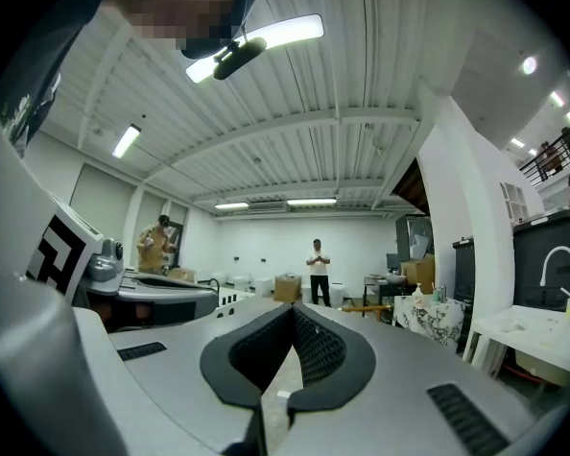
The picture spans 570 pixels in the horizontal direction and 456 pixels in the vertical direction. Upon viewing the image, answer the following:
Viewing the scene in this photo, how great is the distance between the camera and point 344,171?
2618 mm

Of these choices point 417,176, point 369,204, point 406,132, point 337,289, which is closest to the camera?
point 406,132

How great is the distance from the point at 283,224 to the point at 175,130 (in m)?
3.704

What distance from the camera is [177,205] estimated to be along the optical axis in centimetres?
408.3

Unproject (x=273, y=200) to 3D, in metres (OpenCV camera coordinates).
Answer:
(-0.351, -0.814, 4.188)

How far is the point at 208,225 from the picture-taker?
198.07 inches

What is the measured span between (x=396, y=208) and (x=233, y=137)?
3.994m

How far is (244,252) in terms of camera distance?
4.913 metres

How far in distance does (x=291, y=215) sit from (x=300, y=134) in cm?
259.3

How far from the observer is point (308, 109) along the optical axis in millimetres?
1494

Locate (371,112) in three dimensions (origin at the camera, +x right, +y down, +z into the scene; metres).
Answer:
(0.961, -1.325, 1.229)

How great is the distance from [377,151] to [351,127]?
24.68 inches

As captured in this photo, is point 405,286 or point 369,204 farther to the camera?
point 369,204

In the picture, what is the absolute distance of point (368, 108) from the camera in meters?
1.253

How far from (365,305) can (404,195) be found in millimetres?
2491

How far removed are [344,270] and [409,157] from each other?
3186mm

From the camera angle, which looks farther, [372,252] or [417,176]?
[372,252]

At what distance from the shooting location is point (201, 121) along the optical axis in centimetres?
167.6

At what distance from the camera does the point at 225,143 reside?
188.3cm

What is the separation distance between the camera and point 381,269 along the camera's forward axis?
351.0 cm

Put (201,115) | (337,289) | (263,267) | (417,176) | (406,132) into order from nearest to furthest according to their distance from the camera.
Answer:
(406,132) < (201,115) < (417,176) < (337,289) < (263,267)

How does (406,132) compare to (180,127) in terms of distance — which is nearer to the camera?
(406,132)

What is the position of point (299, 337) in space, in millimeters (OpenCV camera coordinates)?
(10, 78, 88)
